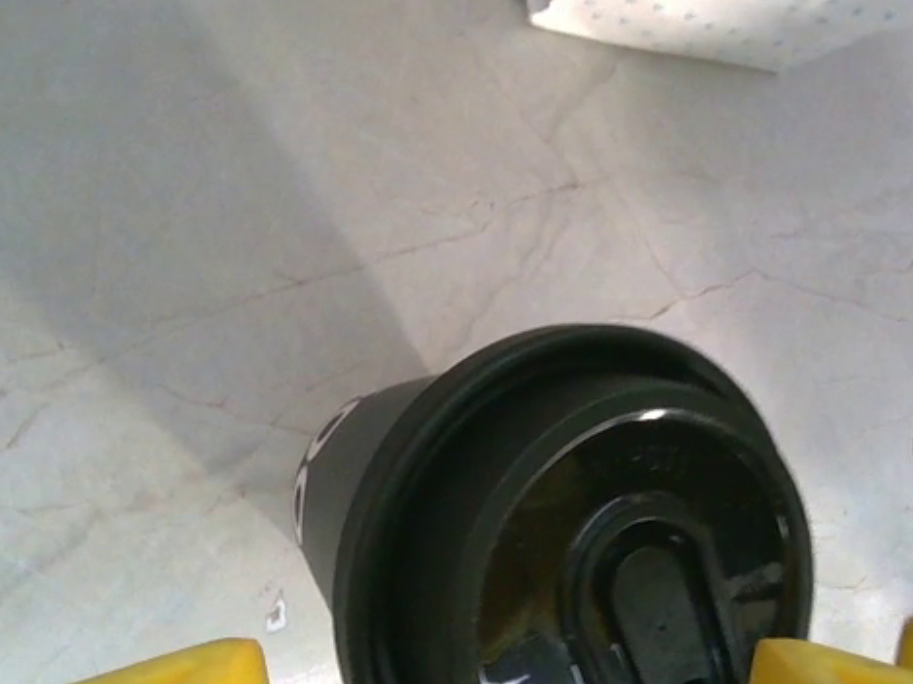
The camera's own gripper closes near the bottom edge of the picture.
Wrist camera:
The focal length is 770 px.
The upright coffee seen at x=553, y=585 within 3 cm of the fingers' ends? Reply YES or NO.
YES
